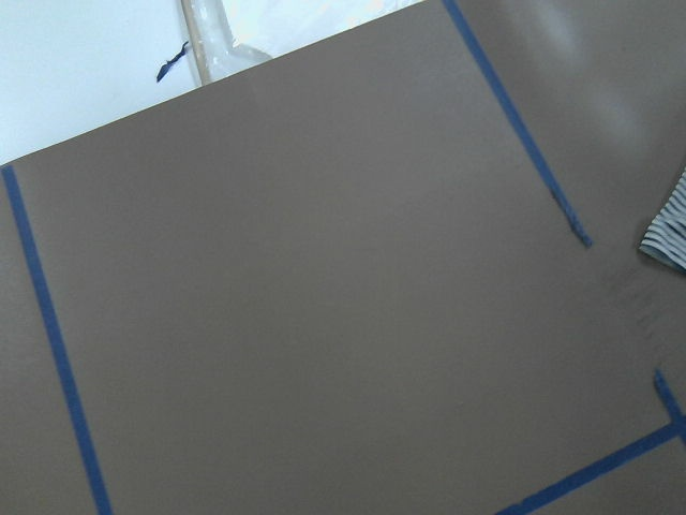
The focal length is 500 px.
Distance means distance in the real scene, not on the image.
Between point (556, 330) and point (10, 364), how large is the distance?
414mm

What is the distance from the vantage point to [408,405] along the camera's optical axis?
368mm

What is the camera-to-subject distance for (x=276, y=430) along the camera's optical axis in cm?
36.3

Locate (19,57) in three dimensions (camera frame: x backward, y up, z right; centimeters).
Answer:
(-54.7, 22.4, -35.8)

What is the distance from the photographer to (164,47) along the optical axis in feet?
1.80

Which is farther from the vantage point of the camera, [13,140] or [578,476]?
[13,140]

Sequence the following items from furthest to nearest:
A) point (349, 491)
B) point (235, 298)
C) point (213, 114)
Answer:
point (213, 114) > point (235, 298) > point (349, 491)

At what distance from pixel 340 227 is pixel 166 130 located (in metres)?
0.17

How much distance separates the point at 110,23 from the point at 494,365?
1.771 feet

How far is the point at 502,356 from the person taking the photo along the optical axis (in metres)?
0.38

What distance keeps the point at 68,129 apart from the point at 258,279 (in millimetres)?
305

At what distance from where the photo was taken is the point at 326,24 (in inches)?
21.79

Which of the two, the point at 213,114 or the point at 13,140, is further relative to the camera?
the point at 13,140

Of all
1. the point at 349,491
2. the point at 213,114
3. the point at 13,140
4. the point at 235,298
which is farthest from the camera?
the point at 13,140

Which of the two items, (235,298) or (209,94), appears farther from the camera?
(209,94)

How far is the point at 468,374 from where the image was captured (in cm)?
37.3

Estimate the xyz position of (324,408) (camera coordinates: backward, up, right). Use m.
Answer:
(-0.367, -0.109, -0.014)

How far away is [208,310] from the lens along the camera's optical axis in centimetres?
38.4

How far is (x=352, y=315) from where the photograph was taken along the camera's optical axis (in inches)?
15.08

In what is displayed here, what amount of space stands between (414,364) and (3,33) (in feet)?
1.89

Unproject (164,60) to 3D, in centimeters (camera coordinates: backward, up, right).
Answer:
(-54.4, 21.8, -19.6)

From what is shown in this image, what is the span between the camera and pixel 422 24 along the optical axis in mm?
443

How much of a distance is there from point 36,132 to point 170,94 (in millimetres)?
146
